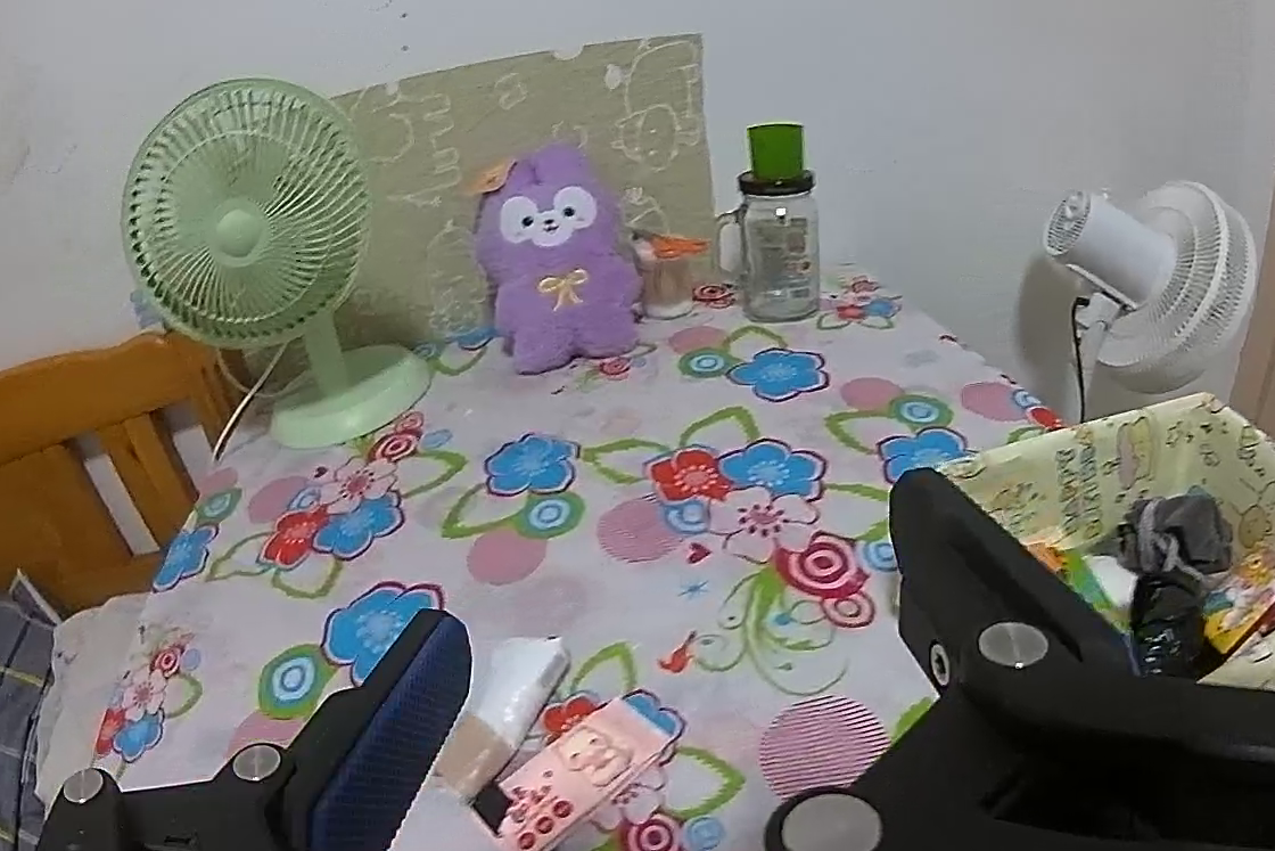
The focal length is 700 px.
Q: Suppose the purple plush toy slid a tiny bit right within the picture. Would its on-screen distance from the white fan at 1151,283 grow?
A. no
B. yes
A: A
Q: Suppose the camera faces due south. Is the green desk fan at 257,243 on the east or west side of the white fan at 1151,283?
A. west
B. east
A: B
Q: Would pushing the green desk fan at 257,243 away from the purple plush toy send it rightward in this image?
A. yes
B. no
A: B
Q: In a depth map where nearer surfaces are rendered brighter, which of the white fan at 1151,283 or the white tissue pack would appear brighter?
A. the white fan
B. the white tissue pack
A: B
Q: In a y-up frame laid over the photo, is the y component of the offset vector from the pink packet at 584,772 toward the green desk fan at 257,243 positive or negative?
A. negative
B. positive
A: B
